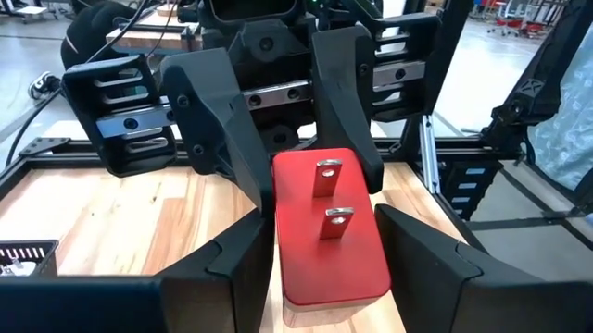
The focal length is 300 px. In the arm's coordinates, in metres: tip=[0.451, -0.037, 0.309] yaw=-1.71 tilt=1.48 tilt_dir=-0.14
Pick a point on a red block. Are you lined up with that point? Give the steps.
Red block: pixel (336, 277)
Where the gripper would land, going straight down: (326, 221)
Gap right in the picture ≈ 0.001 m
Gap up in the picture ≈ -0.029 m
Picture right, in the arm's axes = (cos(yaw), sin(yaw)) = (cos(-1.71), sin(-1.71)) = (-0.139, -0.990)
Picture up, in the arm's axes = (-sin(yaw), cos(yaw)) = (0.990, -0.139)
Move = gap right × picture right + gap up × picture up = 0.001 × (-0.139, -0.990) + (-0.029) × (0.990, -0.139) = (-0.029, 0.003) m
New position = tip + move = (0.451, -0.037) + (-0.029, 0.003) = (0.422, -0.034) m
Length of the move = √((-0.029)² + 0.003²) = 0.029 m
Lined up (within 0.02 m)? 0.029 ≥ 0.02, so no
